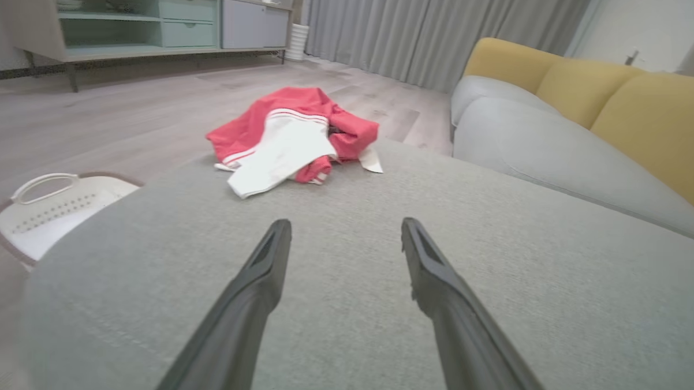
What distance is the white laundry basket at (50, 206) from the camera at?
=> Close to 55.7 cm.
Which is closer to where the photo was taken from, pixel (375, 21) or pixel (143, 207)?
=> Pixel (143, 207).
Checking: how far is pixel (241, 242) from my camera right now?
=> Looks like 23.5 cm.
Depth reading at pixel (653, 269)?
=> It's roughly 29.4 cm from the lens.
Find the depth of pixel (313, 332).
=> Roughly 18.6 cm from the viewpoint.
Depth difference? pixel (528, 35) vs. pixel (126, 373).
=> Pixel (528, 35) sits 289.2 cm further back.
